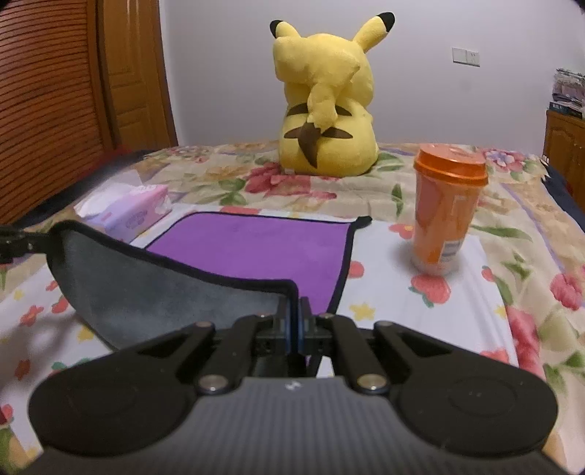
How much distance separates the camera from pixel (282,285), in cm? Just the number. 15.0
depth check: pixel (123,312) beyond pixel (479,307)? No.
Depth order question: does pixel (240,24) come after pixel (100,192) going away from the camera? Yes.
Which is the more faraway one, pixel (391,249) or pixel (474,312)? pixel (391,249)
